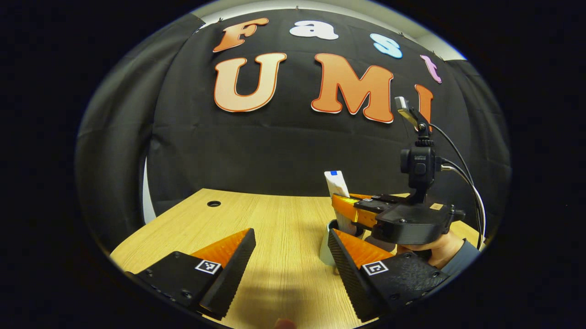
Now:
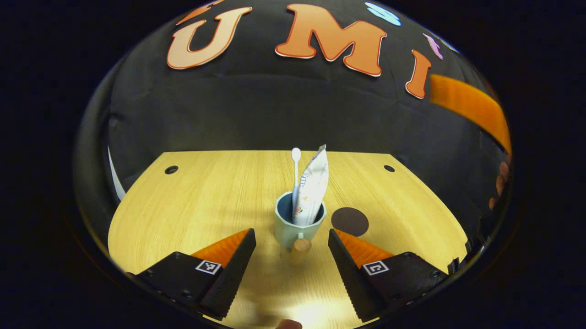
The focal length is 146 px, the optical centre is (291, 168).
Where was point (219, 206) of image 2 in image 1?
[265, 238]
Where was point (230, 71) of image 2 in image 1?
[274, 124]
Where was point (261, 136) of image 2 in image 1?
[298, 183]
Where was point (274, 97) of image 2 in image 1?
[311, 149]
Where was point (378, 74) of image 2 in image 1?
[391, 120]
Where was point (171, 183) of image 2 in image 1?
[215, 214]
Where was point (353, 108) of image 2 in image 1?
[374, 155]
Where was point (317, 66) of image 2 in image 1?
[344, 119]
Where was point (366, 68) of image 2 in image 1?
[381, 116]
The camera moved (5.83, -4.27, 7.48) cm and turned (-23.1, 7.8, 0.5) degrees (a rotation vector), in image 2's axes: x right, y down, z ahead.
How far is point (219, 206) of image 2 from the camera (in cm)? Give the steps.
Match in image 1: (265, 238)
Lens distortion: too large to triangulate
Depth ≈ 31.4 cm
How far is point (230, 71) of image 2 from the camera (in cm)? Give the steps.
Match in image 1: (274, 124)
Lens distortion: too large to triangulate
Depth ≈ 33.1 cm
